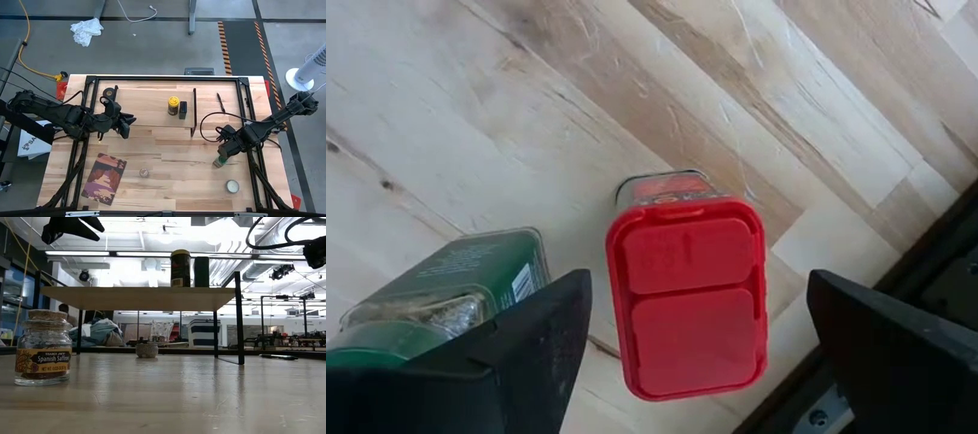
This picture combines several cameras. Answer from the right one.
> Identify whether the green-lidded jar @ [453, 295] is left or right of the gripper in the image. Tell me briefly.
Going by the photo, left.
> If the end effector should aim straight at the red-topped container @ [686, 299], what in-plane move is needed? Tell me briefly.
Correction is 0.4cm left and 0.8cm down.
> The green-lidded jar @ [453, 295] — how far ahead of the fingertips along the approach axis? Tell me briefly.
About 0.5cm.
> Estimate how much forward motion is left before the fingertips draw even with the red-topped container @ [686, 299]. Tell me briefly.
0.6cm ahead.
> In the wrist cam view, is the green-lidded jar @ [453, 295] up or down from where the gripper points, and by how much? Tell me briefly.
Target offset 0.7cm down.
